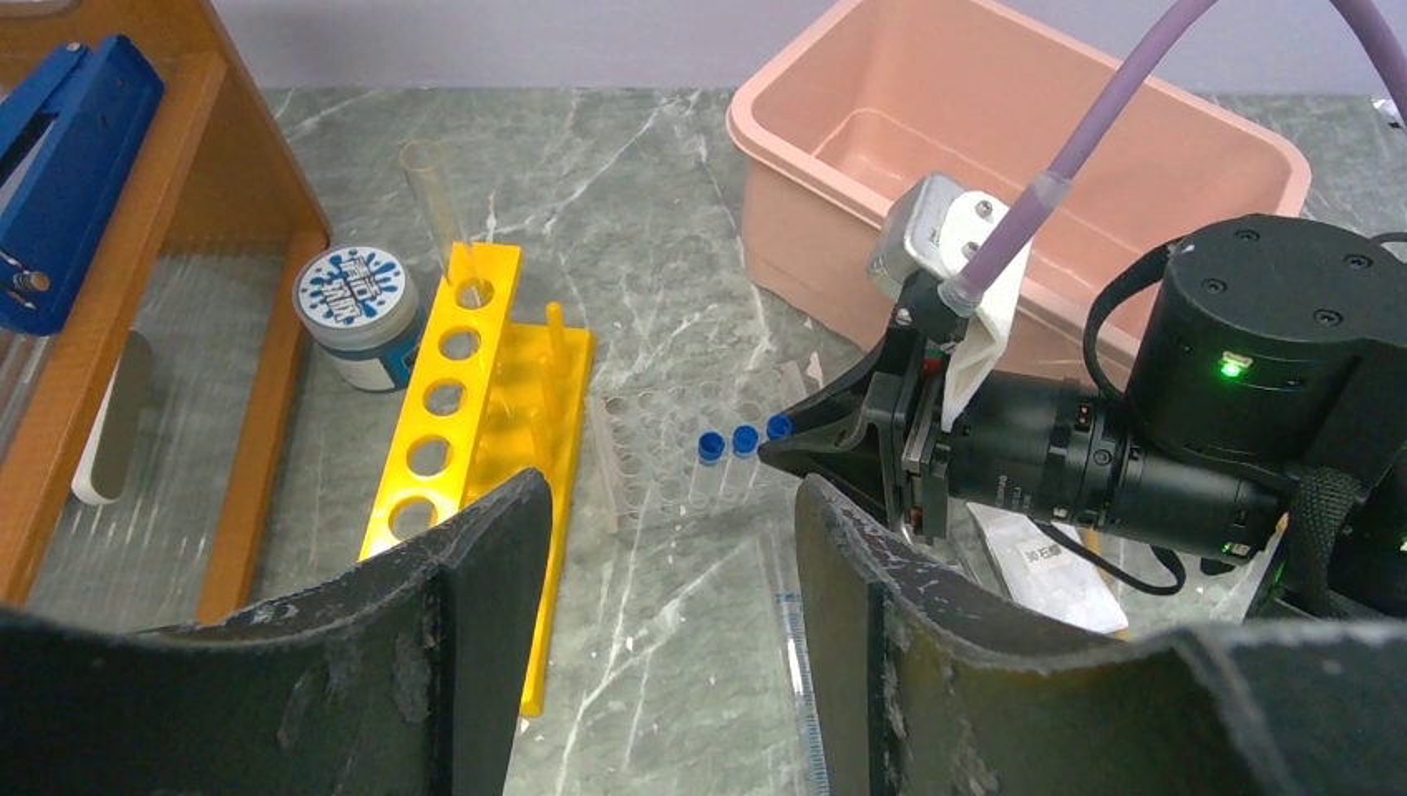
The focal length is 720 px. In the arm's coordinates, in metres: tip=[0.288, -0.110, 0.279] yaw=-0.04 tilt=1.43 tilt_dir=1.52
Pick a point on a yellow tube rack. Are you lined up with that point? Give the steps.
Yellow tube rack: pixel (520, 407)
Going straight down, the gripper lands at: (639, 693)
Offset right in the picture ~ -0.083 m
Offset up in the picture ~ 0.161 m
Picture right, in the arm's axes = (cos(yaw), sin(yaw)) = (cos(-0.04), sin(-0.04)) = (0.999, -0.040)
Picture up, in the arm's axes = (-sin(yaw), cos(yaw)) = (0.040, 0.999)
Move = offset right * picture right + offset up * picture up = -0.083 * (0.999, -0.040) + 0.161 * (0.040, 0.999) = (-0.076, 0.164) m
Target = tip + move = (0.288, -0.110) + (-0.076, 0.164) = (0.212, 0.054) m
Length of the move = sqrt((-0.076)**2 + 0.164**2) = 0.181 m
Lined up (within 0.02 m)? 0.181 >= 0.02, so no
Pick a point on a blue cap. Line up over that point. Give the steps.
Blue cap: pixel (710, 440)
Going straight down, the gripper lands at: (639, 693)
Offset right in the picture ~ 0.027 m
Offset up in the picture ~ 0.107 m
Picture right, in the arm's axes = (cos(yaw), sin(yaw)) = (cos(-0.04), sin(-0.04)) = (0.999, -0.040)
Picture up, in the arm's axes = (-sin(yaw), cos(yaw)) = (0.040, 0.999)
Move = offset right * picture right + offset up * picture up = 0.027 * (0.999, -0.040) + 0.107 * (0.040, 0.999) = (0.031, 0.106) m
Target = tip + move = (0.288, -0.110) + (0.031, 0.106) = (0.319, -0.004) m
Length of the move = sqrt(0.031**2 + 0.106**2) = 0.110 m
Lined up before the move (within 0.02 m)? 0.110 >= 0.02, so no
